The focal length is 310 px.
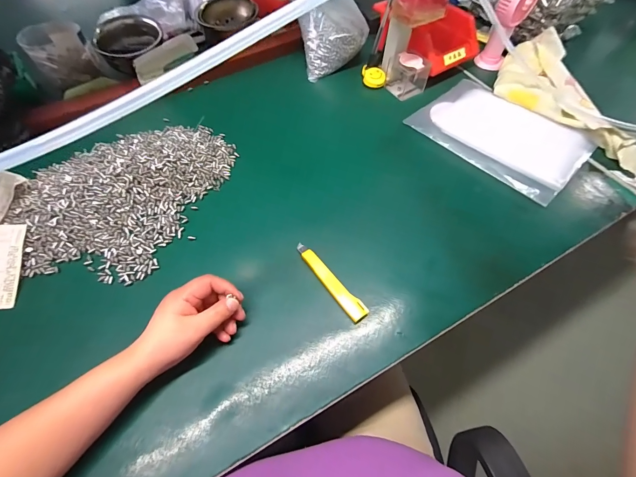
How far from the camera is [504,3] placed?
0.572m

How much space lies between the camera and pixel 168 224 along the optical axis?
17.50 inches

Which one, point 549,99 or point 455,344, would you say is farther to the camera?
point 455,344

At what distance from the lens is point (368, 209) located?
0.554 meters

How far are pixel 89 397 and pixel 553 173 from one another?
0.657 meters

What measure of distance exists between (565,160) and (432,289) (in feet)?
0.962

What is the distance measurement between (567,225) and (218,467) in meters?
0.528

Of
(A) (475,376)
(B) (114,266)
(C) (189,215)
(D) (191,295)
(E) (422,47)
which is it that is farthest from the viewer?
(A) (475,376)

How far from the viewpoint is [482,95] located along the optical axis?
1.943 feet

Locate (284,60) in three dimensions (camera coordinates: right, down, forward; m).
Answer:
(-0.070, -0.363, 0.649)

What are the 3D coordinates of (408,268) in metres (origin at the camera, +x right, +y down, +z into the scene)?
(0.156, 0.052, 0.535)

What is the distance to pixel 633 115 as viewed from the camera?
974mm

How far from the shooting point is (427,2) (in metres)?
0.479

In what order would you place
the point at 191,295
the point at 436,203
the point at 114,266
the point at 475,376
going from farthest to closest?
the point at 475,376, the point at 436,203, the point at 114,266, the point at 191,295

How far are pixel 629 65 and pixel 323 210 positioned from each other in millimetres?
1098

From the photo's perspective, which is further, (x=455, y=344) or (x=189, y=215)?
(x=455, y=344)

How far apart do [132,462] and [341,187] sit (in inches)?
18.24

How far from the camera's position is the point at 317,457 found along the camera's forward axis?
1.025 feet

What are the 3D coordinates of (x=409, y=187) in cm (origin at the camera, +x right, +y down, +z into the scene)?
(15.5, -8.6, 53.3)

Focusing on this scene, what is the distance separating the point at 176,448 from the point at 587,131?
28.90 inches

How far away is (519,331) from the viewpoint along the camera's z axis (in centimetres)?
83.2

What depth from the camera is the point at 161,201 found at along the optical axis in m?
0.464

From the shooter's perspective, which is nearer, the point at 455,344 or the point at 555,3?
the point at 555,3
